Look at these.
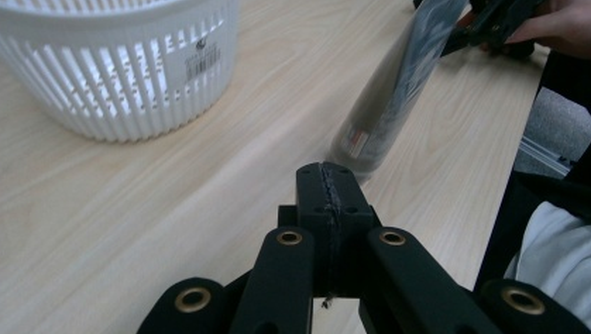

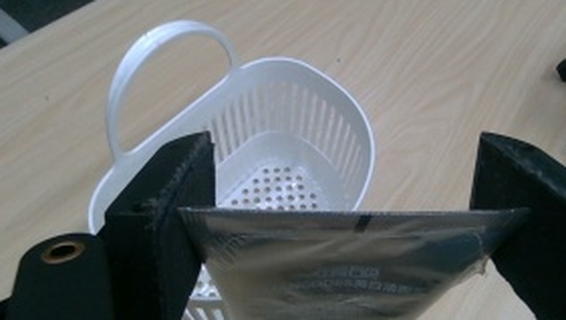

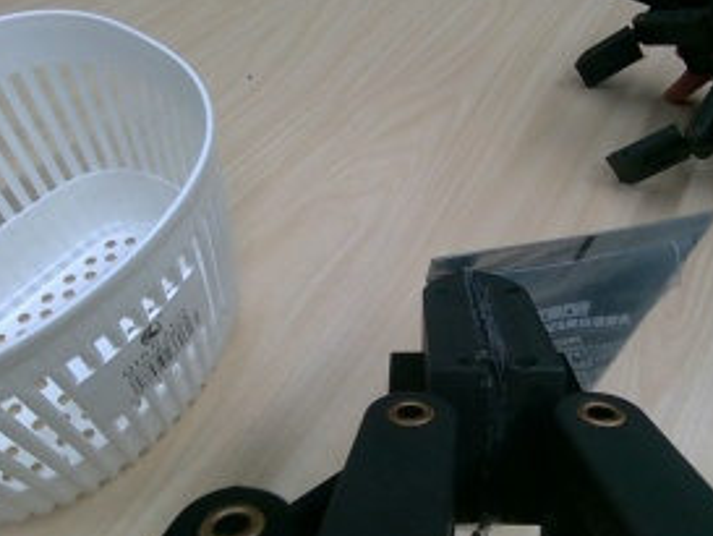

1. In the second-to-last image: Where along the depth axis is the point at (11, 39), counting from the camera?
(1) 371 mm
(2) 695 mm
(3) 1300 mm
(3)
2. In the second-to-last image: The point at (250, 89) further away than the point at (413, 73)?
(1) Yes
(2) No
(2)
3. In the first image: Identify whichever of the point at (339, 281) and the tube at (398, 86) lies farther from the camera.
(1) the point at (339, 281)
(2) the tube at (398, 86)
(2)
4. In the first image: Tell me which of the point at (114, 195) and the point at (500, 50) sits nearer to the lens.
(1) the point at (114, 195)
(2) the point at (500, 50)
(1)
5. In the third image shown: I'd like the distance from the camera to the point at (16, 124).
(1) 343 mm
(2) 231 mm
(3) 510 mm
(2)
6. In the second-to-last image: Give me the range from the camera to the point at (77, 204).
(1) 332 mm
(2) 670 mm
(1)
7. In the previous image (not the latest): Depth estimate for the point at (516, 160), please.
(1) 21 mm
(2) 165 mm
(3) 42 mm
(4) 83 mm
(4)
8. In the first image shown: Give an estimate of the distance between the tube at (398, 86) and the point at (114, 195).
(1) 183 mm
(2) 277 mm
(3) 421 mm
(1)
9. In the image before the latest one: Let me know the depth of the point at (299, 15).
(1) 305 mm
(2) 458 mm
(2)
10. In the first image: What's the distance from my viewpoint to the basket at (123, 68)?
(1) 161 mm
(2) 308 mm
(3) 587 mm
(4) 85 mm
(1)
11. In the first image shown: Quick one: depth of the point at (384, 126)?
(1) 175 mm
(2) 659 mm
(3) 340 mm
(1)
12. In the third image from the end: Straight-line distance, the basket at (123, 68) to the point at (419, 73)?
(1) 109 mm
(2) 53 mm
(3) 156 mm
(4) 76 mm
(3)
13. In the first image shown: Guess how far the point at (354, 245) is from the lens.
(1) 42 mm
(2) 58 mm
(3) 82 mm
(3)
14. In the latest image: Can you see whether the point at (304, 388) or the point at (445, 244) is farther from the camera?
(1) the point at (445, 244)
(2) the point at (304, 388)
(1)
